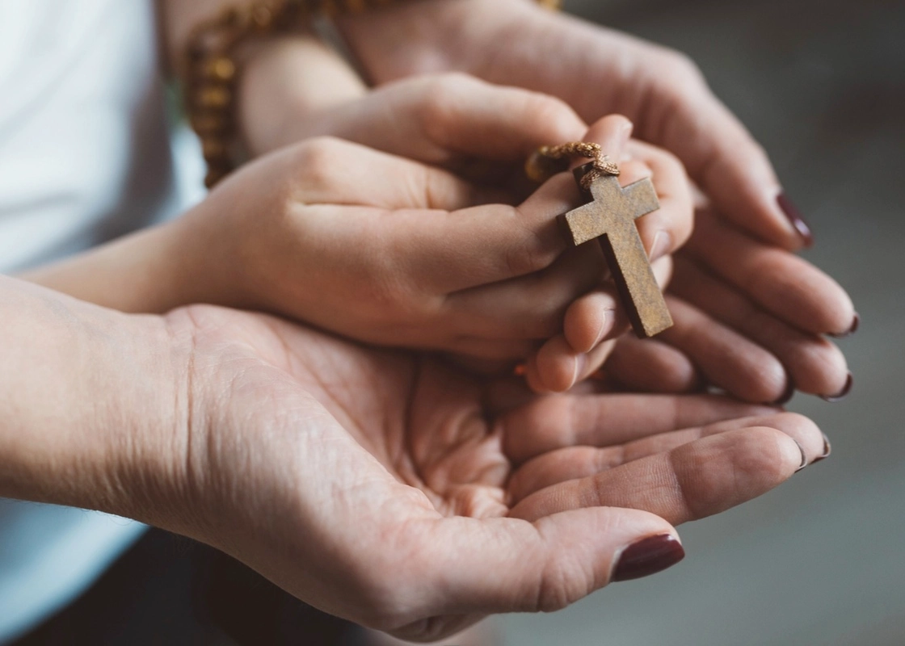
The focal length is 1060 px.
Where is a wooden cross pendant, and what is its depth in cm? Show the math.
Location: (622, 245)
Opposite edges: (591, 164), (654, 334)
Span in pixels = √((654 − 591)² + (334 − 164)²) = 181 px
Actual span ≈ 4.0 cm
Depth = focal length × actual span / span in pixels = 1060 × 4.0 / 181 = 23.4 cm
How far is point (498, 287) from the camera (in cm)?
24.3
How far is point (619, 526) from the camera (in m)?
0.20
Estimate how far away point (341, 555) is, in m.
0.20
